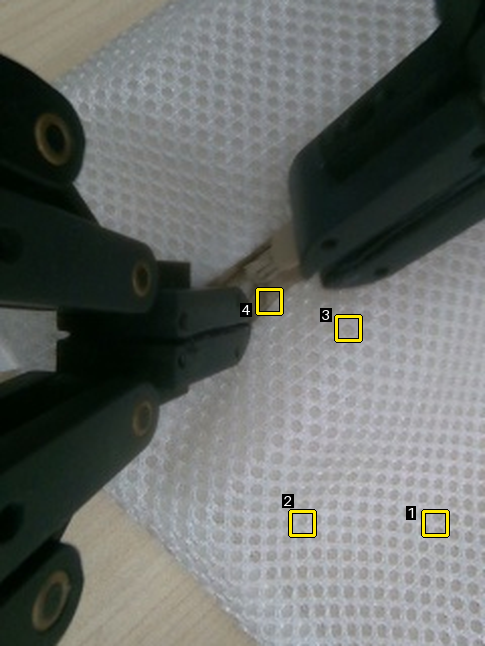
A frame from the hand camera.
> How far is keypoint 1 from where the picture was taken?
10.6 cm
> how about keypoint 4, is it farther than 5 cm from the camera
yes
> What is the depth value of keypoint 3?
10.9 cm
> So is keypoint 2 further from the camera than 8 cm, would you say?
yes
